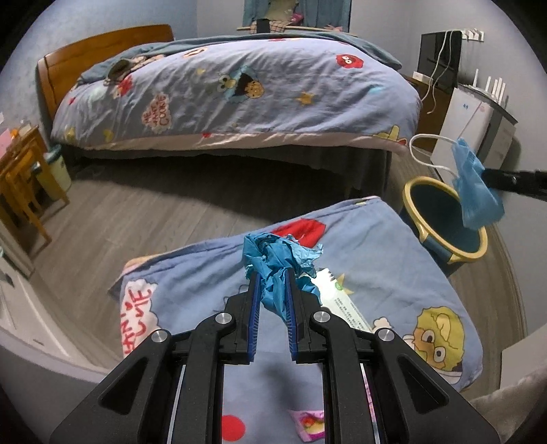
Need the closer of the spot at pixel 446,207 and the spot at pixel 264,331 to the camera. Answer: the spot at pixel 264,331
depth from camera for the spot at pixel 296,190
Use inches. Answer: about 30.8 inches
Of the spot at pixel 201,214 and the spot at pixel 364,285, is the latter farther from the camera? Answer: no
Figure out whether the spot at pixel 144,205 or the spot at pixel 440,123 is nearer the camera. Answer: the spot at pixel 144,205
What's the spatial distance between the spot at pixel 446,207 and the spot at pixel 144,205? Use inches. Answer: about 40.9 inches
